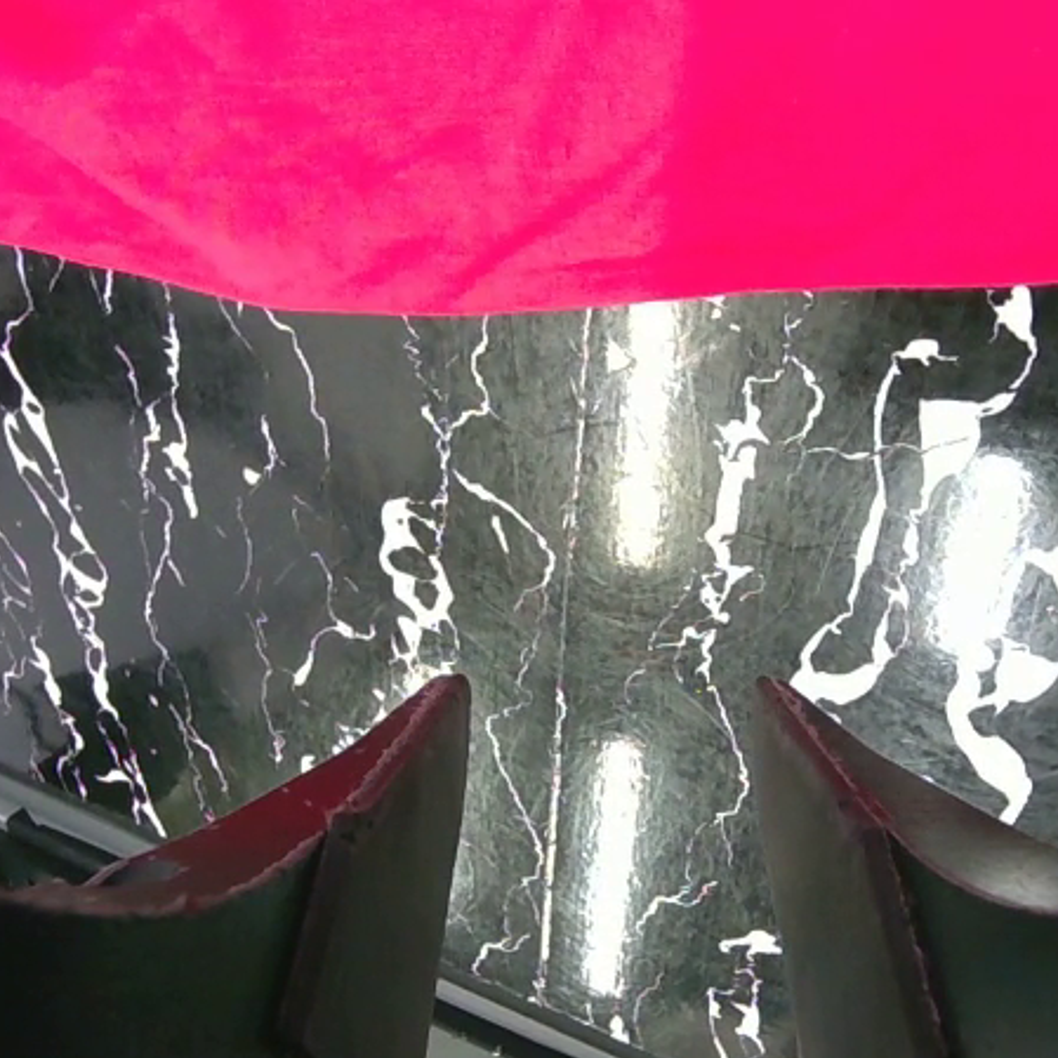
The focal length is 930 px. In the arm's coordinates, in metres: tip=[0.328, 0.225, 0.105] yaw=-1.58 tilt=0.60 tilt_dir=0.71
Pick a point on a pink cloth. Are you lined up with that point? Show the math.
Pink cloth: at (312, 154)
Where the gripper would land if lowered straight down: (767, 506)
Error right in the image ≈ -0.117 m
Error up in the image ≈ 0.081 m
Image right, in the arm's axes = (cos(yaw), sin(yaw)) = (cos(-1.58), sin(-1.58)) = (-0.009, -1.000)
Image up, in the arm's axes = (-sin(yaw), cos(yaw)) = (1.000, -0.009)
Move = error right · image right + error up · image up = -0.117 · (-0.009, -1.000) + 0.081 · (1.000, -0.009) = (0.082, 0.116) m
New position = tip + move = (0.328, 0.225) + (0.082, 0.116) = (0.410, 0.341) m
Distance to move = √(0.082² + 0.116²) = 0.142 m
Lined up (within 0.02 m)? 0.142 ≥ 0.02, so no
